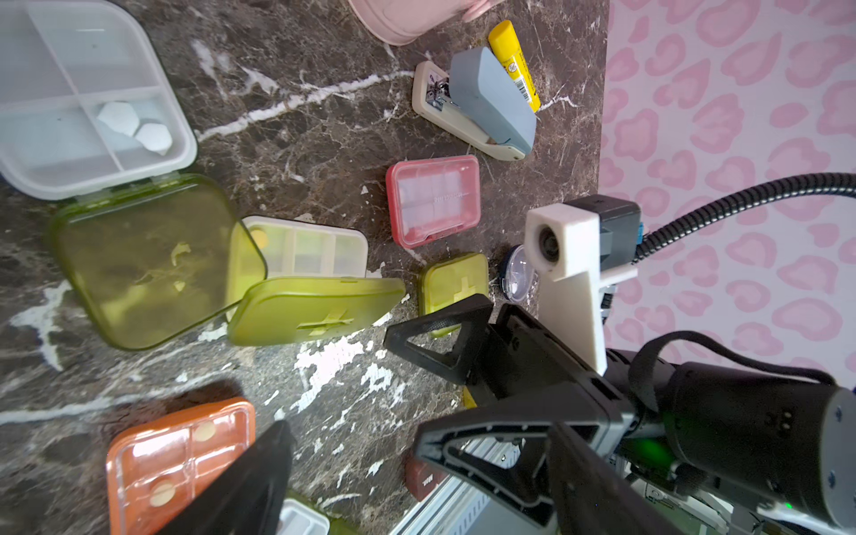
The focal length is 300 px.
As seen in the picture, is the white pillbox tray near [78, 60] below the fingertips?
no
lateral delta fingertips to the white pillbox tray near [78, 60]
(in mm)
144 millimeters to the left
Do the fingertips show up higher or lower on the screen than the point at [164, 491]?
higher
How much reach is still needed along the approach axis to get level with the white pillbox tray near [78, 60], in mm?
88 millimeters
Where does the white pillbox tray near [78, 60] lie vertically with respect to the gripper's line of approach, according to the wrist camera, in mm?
104 millimeters up
